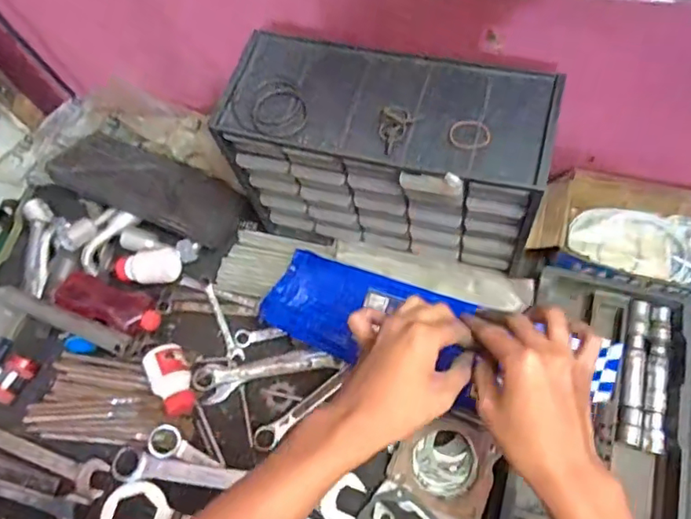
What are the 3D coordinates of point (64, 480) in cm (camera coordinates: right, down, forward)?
(-28.4, 22.5, 57.9)

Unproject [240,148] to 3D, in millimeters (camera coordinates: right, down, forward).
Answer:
(-97, -104, 522)

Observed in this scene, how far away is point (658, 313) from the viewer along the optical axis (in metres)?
0.560

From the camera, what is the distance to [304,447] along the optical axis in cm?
37.7

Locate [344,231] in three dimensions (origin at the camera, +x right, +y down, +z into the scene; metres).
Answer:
(-0.001, -0.032, 0.625)

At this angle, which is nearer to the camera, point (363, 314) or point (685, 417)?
point (363, 314)

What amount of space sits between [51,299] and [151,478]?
0.772ft

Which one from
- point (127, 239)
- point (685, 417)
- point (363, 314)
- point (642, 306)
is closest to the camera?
point (363, 314)

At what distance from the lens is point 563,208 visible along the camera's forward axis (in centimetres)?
57.4

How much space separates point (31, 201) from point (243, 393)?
363 millimetres

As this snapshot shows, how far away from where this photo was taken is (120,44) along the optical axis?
69.7cm

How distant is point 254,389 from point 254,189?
8.44 inches

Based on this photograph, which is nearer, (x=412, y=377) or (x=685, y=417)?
(x=412, y=377)

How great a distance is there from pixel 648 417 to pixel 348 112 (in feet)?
1.361

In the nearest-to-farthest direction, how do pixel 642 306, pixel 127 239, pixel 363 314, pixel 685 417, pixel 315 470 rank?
pixel 315 470
pixel 363 314
pixel 685 417
pixel 642 306
pixel 127 239

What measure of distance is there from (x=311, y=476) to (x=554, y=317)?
217mm

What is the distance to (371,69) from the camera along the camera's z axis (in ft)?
1.628

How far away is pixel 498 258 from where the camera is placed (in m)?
0.567

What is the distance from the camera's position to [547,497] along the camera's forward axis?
359 millimetres

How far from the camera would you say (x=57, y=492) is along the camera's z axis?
0.575 metres

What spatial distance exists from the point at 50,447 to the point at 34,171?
343mm

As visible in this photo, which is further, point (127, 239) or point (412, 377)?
point (127, 239)

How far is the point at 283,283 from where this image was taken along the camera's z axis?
0.627 metres
